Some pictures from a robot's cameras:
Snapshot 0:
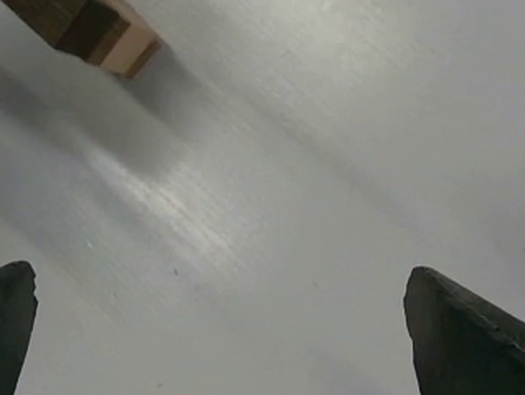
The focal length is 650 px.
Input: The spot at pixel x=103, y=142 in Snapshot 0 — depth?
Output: The depth is 38.8 centimeters.
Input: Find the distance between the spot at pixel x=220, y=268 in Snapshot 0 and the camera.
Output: Roughly 37.0 centimeters from the viewpoint.
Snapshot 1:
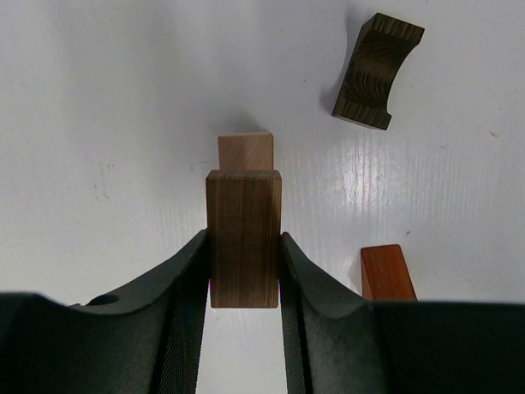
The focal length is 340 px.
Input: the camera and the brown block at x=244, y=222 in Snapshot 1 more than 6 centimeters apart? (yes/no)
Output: Yes
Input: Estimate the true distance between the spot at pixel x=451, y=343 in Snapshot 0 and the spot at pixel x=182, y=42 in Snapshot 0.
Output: Somewhere around 29.2 centimeters.
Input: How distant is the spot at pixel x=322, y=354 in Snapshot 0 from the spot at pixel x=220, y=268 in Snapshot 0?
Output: I get 7.4 centimeters.
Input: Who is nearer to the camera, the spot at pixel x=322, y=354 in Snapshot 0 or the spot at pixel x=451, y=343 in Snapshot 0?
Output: That would be the spot at pixel x=451, y=343 in Snapshot 0.
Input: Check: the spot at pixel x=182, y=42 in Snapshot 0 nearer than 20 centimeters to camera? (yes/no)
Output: No
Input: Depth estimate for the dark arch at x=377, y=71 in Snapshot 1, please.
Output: The dark arch at x=377, y=71 in Snapshot 1 sits about 20.4 centimeters away.
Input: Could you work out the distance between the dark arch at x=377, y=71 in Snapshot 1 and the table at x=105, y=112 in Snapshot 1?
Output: Estimated: 17.8 centimeters.
